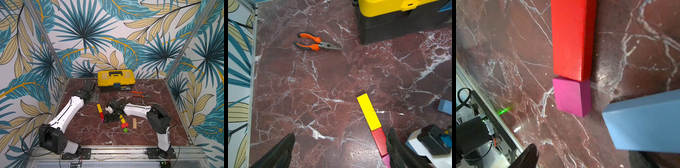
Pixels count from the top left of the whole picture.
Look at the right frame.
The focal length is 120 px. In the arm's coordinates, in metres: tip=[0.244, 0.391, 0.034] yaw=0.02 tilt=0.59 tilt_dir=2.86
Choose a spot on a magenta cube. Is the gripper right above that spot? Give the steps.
Magenta cube: pixel (571, 97)
Spot straight below the gripper: (596, 131)
Offset right in the image ≈ -0.016 m
Offset up in the image ≈ 0.035 m
Image right, in the arm's axes = (cos(yaw), sin(yaw)) = (cos(0.02), sin(0.02)) = (1.000, 0.020)
Image up, in the arm's axes = (-sin(yaw), cos(yaw)) = (-0.020, 1.000)
Move = offset right · image right + offset up · image up = -0.016 · (1.000, 0.020) + 0.035 · (-0.020, 1.000) = (-0.017, 0.035) m
New position = tip + move = (0.244, 0.391) + (-0.017, 0.035) = (0.227, 0.426) m
Length of the move = √((-0.017)² + 0.035²) = 0.039 m
Lined up (within 0.02 m)? 0.039 ≥ 0.02, so no
